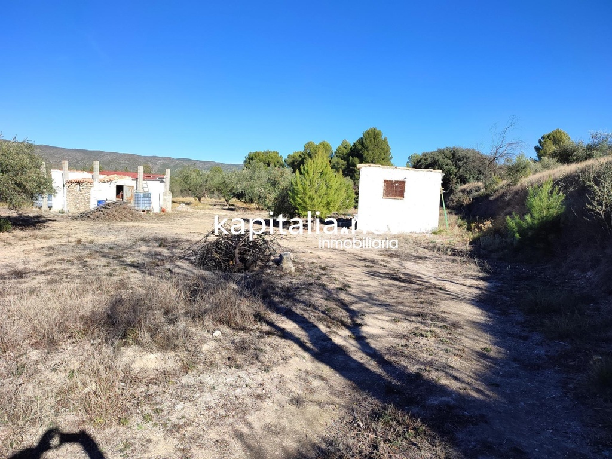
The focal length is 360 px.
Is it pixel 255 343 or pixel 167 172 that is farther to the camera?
pixel 167 172

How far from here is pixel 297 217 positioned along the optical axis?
19.1m

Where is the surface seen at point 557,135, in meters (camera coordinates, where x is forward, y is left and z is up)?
(36.12, -25.36, 9.50)

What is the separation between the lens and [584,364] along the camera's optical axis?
3.93 metres

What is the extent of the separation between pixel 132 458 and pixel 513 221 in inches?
485

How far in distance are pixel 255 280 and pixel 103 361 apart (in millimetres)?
4038

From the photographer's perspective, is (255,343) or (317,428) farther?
(255,343)

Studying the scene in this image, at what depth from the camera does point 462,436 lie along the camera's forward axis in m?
2.76

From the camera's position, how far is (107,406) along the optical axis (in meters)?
2.84

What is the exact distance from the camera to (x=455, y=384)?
3.57 metres

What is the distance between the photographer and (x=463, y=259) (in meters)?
10.5

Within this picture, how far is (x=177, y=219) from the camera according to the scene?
23156mm

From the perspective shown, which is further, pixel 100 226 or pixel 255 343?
pixel 100 226

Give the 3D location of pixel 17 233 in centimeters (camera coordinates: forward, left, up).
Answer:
(1408, 1134, -15)

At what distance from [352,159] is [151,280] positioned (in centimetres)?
3869

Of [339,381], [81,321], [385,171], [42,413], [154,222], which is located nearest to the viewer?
[42,413]

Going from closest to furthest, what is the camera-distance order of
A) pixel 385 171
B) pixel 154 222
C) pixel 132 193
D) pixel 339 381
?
pixel 339 381
pixel 385 171
pixel 154 222
pixel 132 193

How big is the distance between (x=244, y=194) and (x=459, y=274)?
24.5m

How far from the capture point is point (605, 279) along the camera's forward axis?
21.5 ft

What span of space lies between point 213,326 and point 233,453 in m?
2.29

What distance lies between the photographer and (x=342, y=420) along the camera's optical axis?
9.75 ft

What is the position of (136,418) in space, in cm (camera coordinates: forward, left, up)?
(287, 136, -151)

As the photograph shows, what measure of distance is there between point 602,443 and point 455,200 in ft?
81.6
